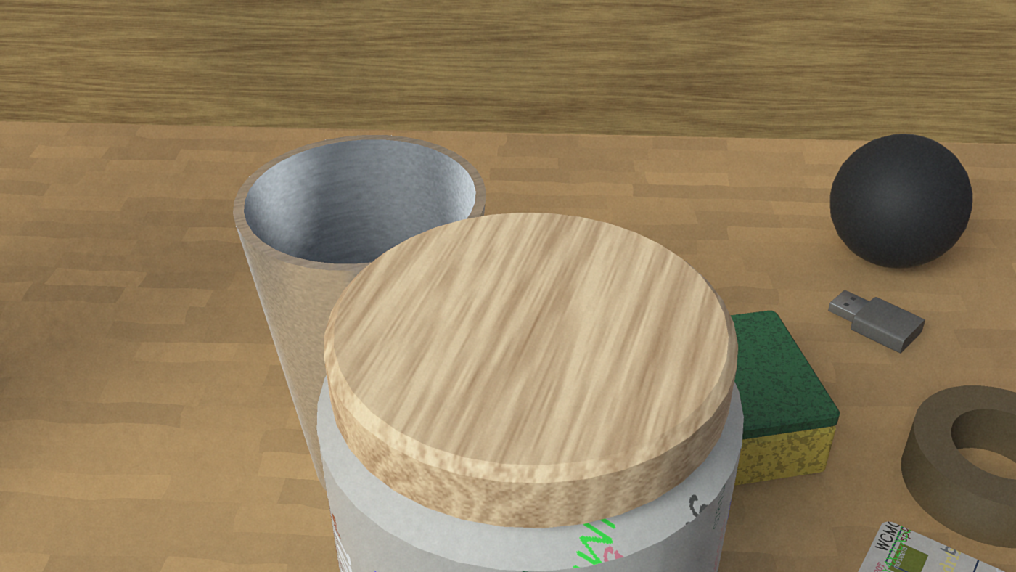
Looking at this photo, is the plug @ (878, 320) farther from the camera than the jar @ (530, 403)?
yes
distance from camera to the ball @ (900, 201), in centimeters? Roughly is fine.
41
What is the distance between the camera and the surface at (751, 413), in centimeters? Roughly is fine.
34
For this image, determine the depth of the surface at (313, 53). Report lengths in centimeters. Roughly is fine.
74
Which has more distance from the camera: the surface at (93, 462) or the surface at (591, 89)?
surface at (591, 89)
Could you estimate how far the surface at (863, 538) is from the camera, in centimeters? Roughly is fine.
33
